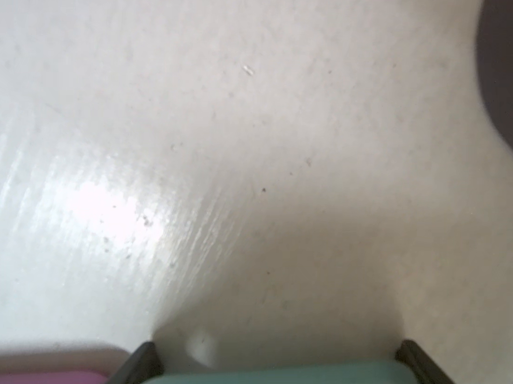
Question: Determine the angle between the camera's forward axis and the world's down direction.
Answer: 14°

